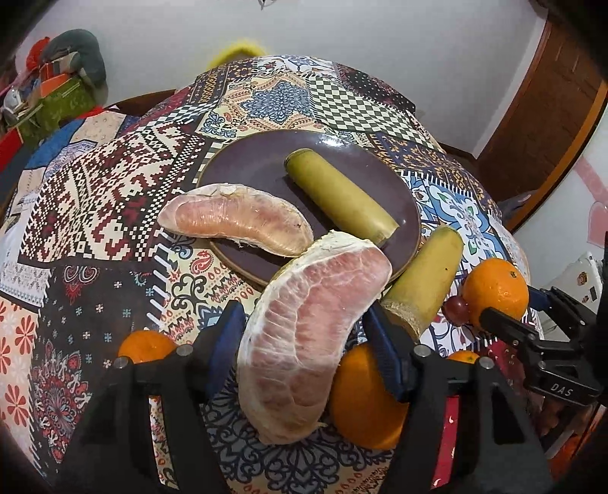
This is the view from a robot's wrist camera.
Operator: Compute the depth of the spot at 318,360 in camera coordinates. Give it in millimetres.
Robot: I'd estimate 87 mm.
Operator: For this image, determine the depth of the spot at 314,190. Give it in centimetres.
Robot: I'd estimate 17.4 cm.
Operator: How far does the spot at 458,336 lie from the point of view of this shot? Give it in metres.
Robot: 0.144 m or so.
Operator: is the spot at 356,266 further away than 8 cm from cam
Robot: Yep.
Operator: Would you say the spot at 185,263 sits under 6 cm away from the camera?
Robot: Nope.
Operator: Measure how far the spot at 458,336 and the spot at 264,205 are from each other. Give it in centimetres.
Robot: approx 17.9 cm
